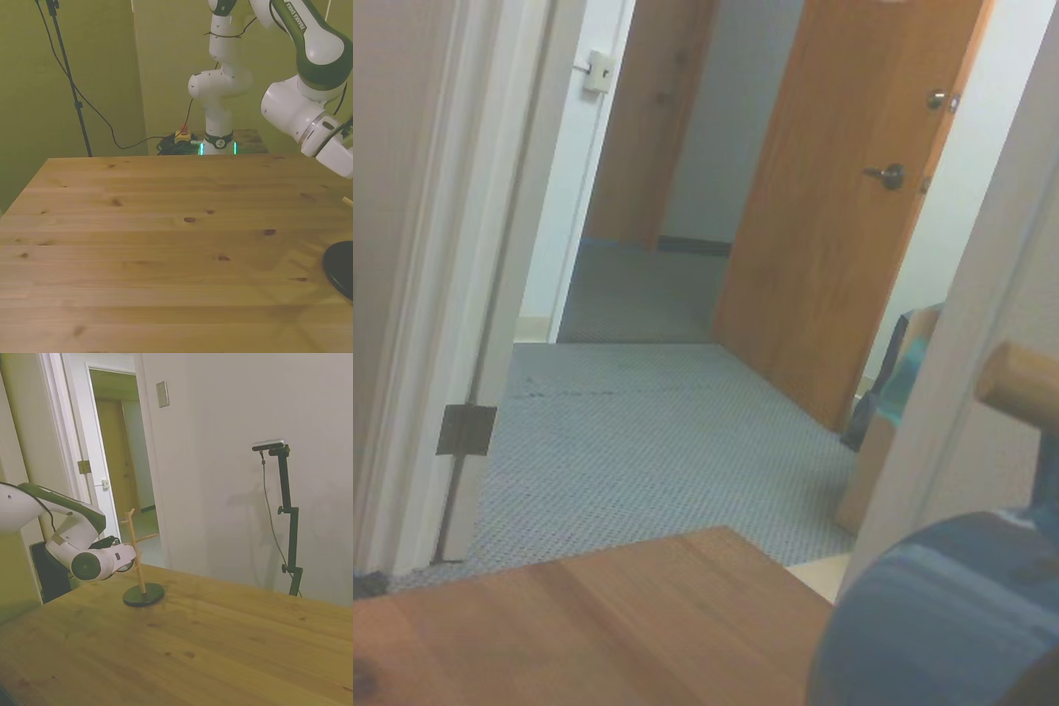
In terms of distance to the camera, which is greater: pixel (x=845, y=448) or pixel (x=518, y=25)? pixel (x=845, y=448)
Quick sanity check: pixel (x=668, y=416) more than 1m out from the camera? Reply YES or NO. YES
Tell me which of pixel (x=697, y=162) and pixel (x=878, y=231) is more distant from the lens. pixel (x=697, y=162)
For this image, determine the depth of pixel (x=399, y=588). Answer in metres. 1.70
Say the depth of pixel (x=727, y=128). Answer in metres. 4.84
